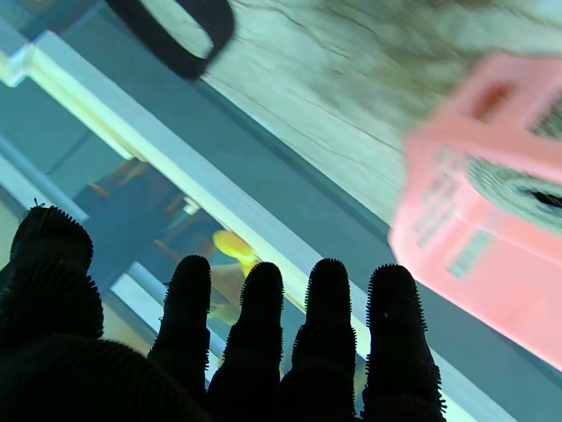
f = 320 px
In the actual world, the surface at 13,132 is how far from the surface at 105,319?
Answer:
Approx. 27.8 cm
Roughly how far is the surface at 346,17 from the surface at 28,36 in the actual scene?
Answer:
Approx. 48.1 cm
What depth would a depth sensor at the camera report for the surface at 105,319?
Answer:
Approx. 34.5 cm
Need to know if the surface at 390,51 is further from the camera than the surface at 28,36. (yes/no)
Answer:
No
